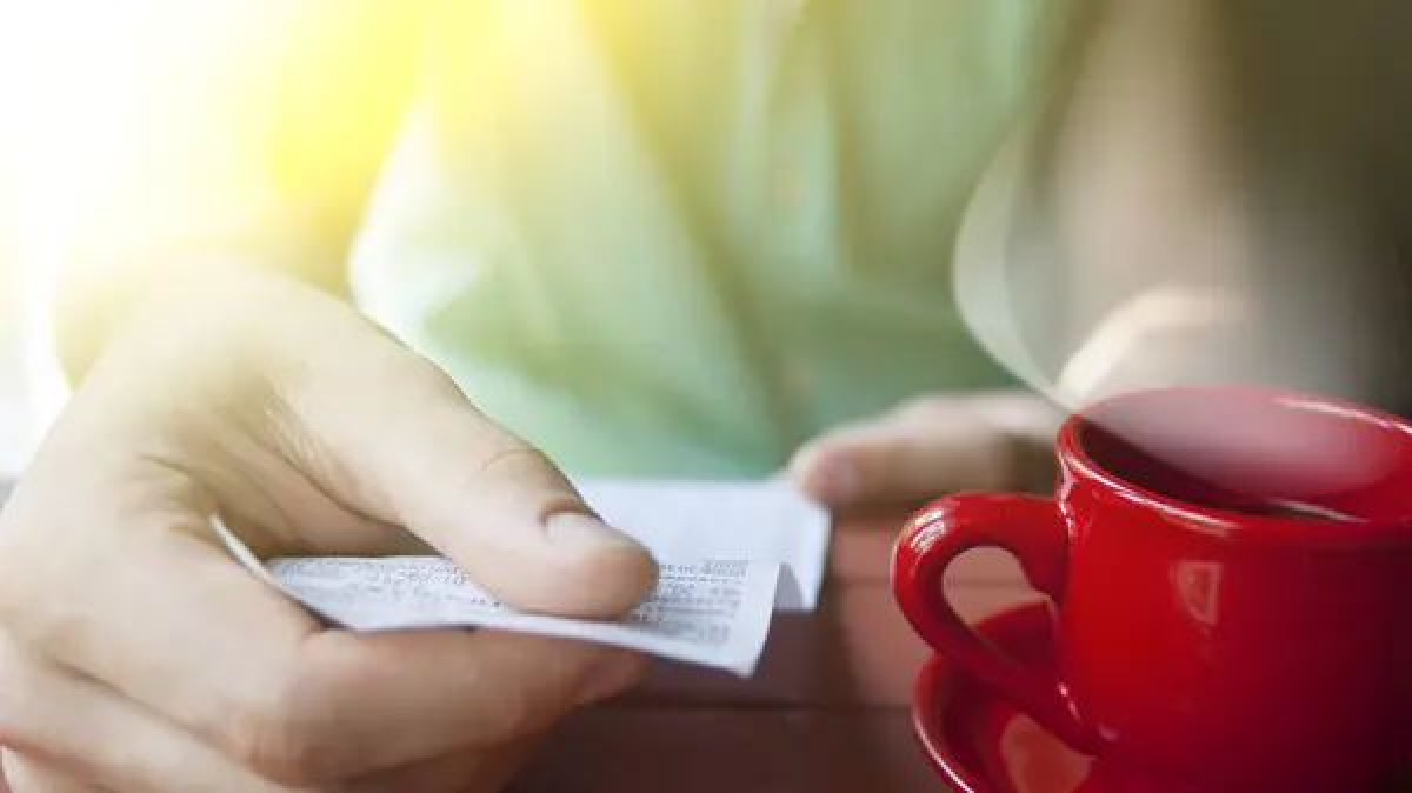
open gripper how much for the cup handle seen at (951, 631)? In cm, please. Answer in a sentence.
A grasp on the cup handle seen at (951, 631) requires a jaw opening of about 2.8 cm.
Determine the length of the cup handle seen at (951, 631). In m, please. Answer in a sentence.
Tip to tip, the cup handle seen at (951, 631) measures about 0.048 m.
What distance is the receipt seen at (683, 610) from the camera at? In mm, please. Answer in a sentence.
The receipt seen at (683, 610) sits 340 mm from the camera.
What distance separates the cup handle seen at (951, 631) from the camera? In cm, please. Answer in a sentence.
In this image, the depth of the cup handle seen at (951, 631) is roughly 34.6 cm.
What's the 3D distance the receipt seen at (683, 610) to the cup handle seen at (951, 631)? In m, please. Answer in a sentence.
The straight-line distance between the receipt seen at (683, 610) and the cup handle seen at (951, 631) is 0.046 m.
